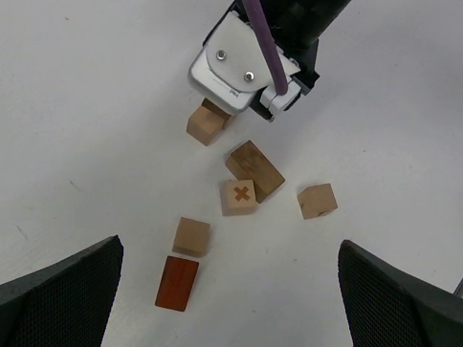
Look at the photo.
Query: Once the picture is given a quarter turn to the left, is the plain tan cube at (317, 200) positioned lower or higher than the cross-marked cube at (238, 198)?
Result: Higher
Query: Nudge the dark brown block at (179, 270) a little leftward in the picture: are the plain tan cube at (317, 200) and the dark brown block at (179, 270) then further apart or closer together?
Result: Further apart
